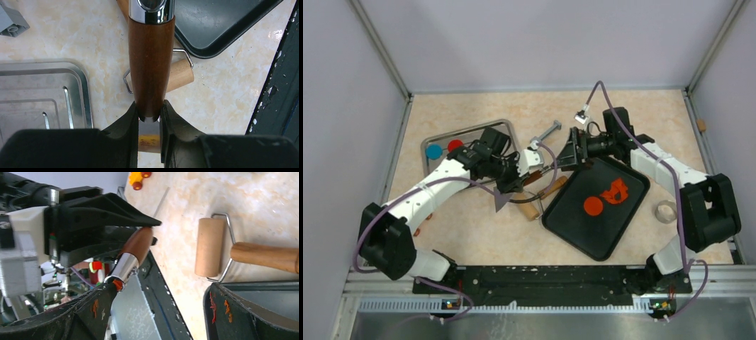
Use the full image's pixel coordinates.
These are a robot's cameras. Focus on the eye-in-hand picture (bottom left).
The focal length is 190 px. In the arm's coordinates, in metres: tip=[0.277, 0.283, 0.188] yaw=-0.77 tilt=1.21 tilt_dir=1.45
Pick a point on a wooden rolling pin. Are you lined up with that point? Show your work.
Wooden rolling pin: pixel (209, 246)
Spot straight below the gripper: (274, 274)
Error right in the picture ≈ -0.087 m
Error up in the picture ≈ 0.038 m
Picture right, in the arm's axes = (cos(yaw), sin(yaw)) = (cos(-0.77), sin(-0.77)) = (0.718, -0.696)
Picture up, in the arm's axes = (-sin(yaw), cos(yaw)) = (0.696, 0.718)
Move = error right × picture right + error up × picture up = -0.087 × (0.718, -0.696) + 0.038 × (0.696, 0.718) = (-0.036, 0.088) m
Target = tip + move = (0.277, 0.283) + (-0.036, 0.088) = (0.241, 0.371) m
Distance to move = √((-0.036)² + 0.088²) = 0.095 m
Lined up (within 0.02 m)? 0.095 ≥ 0.02, so no
